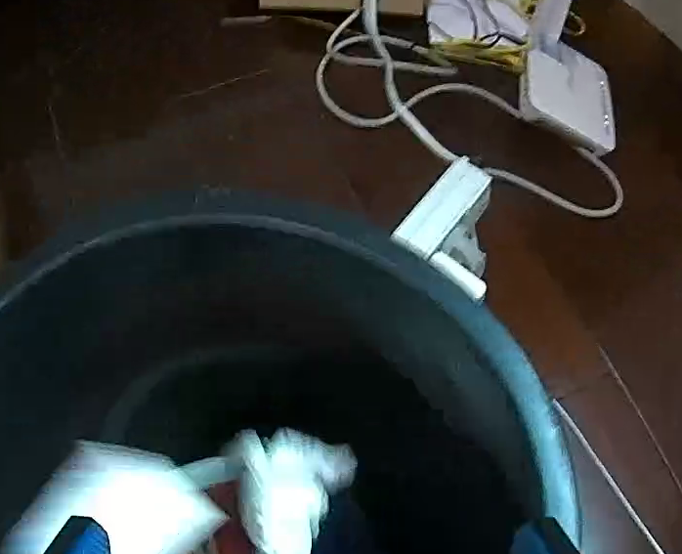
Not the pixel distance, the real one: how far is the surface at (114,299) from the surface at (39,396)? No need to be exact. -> About 2 inches, straight-line.
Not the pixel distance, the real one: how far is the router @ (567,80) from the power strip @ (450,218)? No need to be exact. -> About 11 inches, straight-line.
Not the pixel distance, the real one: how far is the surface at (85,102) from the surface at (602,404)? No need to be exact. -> About 24 inches, straight-line.
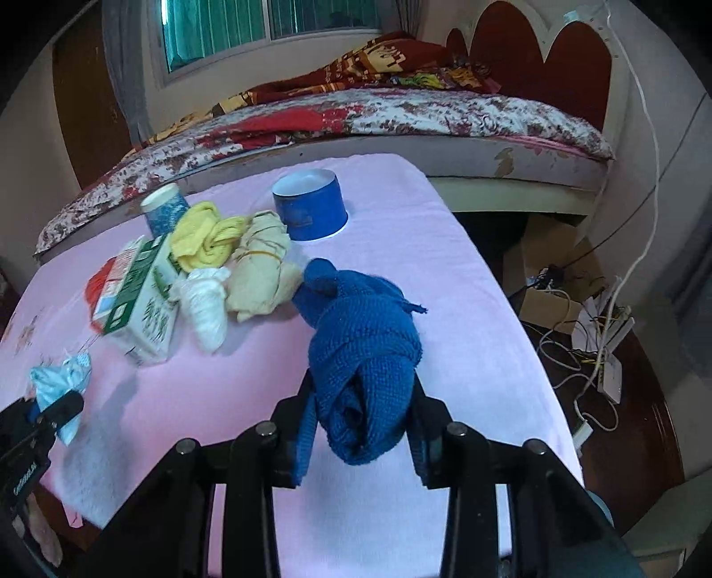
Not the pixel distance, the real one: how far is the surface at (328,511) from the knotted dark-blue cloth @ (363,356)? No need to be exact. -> About 4 inches, straight-line.
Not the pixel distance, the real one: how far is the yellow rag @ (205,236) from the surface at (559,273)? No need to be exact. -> About 39 inches, straight-line.
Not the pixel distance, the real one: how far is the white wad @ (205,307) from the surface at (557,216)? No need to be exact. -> About 39 inches, straight-line.
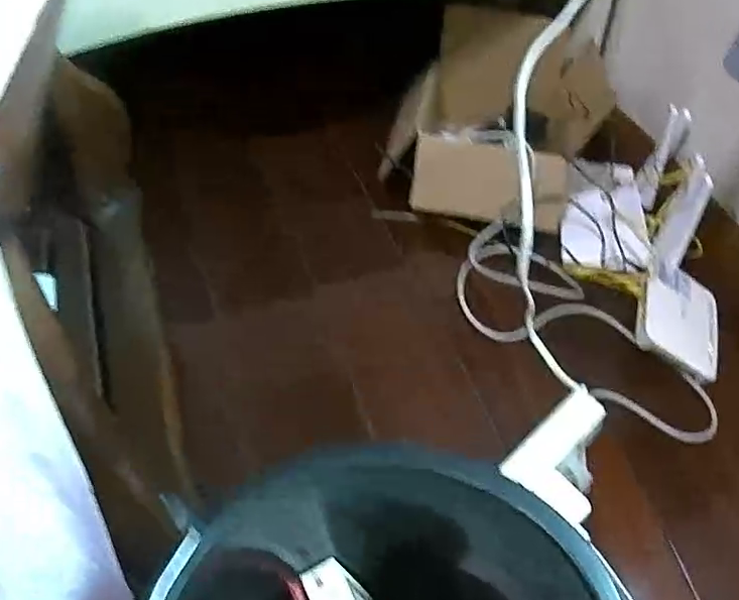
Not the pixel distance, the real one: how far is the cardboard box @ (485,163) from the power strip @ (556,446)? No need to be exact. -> About 16 inches, straight-line.
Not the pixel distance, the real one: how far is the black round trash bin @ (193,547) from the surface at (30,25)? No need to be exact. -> About 11 inches, straight-line.
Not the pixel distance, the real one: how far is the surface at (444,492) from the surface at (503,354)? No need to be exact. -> About 15 inches, straight-line.
